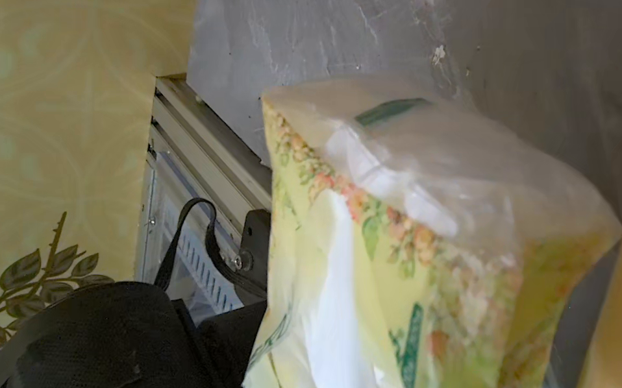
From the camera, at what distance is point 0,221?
0.48 m

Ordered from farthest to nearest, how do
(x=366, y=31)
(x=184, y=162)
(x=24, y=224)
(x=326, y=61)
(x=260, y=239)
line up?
1. (x=24, y=224)
2. (x=184, y=162)
3. (x=260, y=239)
4. (x=326, y=61)
5. (x=366, y=31)

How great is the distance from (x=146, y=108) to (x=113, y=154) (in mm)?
53

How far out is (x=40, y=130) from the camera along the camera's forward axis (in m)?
0.45

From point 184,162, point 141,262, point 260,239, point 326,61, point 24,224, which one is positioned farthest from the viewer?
point 141,262

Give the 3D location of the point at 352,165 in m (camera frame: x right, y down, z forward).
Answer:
(0.009, -0.005, 0.090)

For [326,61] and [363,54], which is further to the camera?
[326,61]

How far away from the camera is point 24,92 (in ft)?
1.42

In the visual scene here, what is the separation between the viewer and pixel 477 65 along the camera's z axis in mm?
180

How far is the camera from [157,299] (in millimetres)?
232

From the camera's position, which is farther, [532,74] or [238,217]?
[238,217]

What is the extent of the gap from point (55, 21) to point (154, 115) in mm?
105

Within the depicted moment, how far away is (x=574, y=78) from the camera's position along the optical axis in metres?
0.14

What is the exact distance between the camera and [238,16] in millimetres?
349

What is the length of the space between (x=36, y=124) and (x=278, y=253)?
15.73 inches

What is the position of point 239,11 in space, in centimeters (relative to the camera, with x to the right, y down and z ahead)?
(-4.9, -12.7, 34.6)

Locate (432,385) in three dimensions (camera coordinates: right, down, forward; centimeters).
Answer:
(1.9, 2.8, 6.7)

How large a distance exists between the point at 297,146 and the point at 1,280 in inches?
19.24

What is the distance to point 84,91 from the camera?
45.3cm

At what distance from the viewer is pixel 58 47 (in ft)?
1.40

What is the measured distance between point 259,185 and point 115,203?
0.24 metres

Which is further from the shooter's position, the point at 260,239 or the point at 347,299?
the point at 260,239

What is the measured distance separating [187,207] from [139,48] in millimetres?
151
